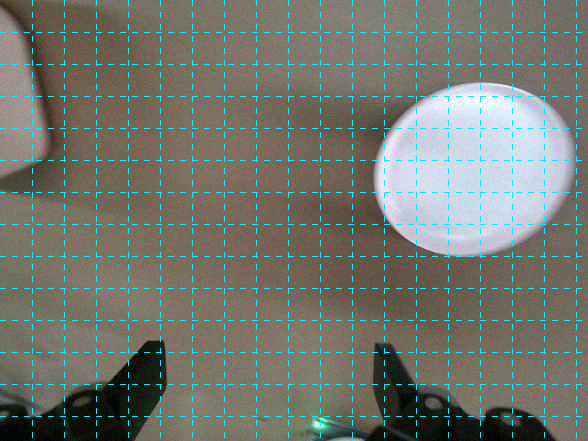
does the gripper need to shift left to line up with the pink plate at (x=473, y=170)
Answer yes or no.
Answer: no
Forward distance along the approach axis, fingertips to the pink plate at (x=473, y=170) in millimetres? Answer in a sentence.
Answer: In the gripper's forward direction, the gap from the tips to the pink plate at (x=473, y=170) measures 221 mm.
